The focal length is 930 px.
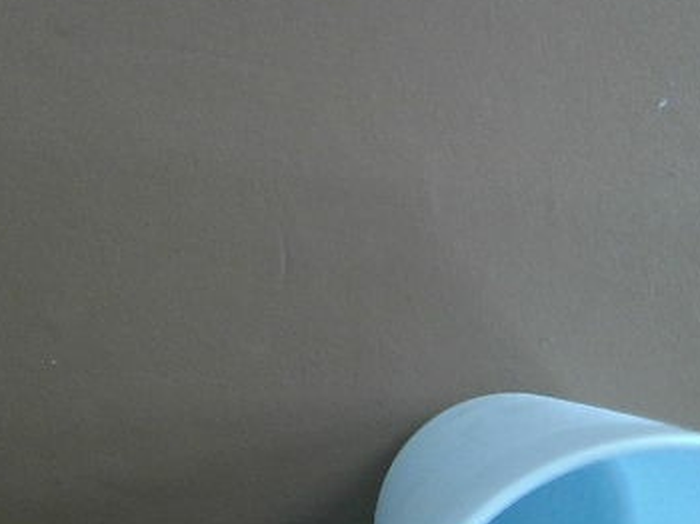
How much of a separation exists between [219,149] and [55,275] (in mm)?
44

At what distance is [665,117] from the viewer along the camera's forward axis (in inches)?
8.16

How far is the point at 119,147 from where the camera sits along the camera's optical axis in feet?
0.646

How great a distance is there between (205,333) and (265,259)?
0.020m

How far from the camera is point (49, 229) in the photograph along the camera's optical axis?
196 millimetres

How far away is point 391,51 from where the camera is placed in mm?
201

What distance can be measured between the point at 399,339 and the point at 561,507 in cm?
5.0

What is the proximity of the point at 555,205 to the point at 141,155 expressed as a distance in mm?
91

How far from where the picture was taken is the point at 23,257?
0.643 feet

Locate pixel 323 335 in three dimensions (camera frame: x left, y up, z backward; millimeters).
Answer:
(6, -16, -202)

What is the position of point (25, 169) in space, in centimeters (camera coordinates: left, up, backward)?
(7.0, 2.0, -19.5)

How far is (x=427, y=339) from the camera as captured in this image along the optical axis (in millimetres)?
205

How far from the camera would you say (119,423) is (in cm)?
19.9

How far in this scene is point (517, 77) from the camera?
8.03 inches

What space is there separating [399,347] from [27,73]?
3.93 inches

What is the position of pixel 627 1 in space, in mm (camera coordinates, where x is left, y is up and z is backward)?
(-61, 58, -205)

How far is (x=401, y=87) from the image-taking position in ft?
0.662
